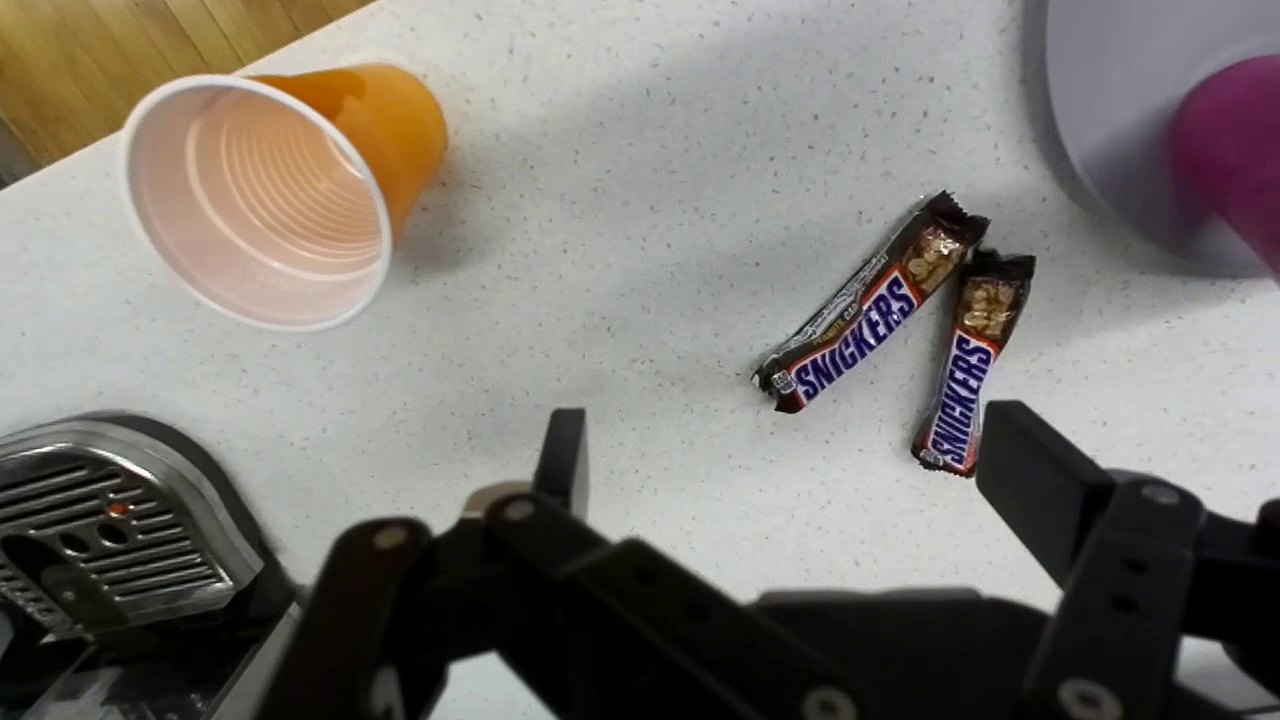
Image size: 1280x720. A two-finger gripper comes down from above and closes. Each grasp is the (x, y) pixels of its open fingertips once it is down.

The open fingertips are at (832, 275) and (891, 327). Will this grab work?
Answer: Yes

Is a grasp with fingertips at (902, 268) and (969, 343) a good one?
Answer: No

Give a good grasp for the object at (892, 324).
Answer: [[810, 287], [921, 318]]

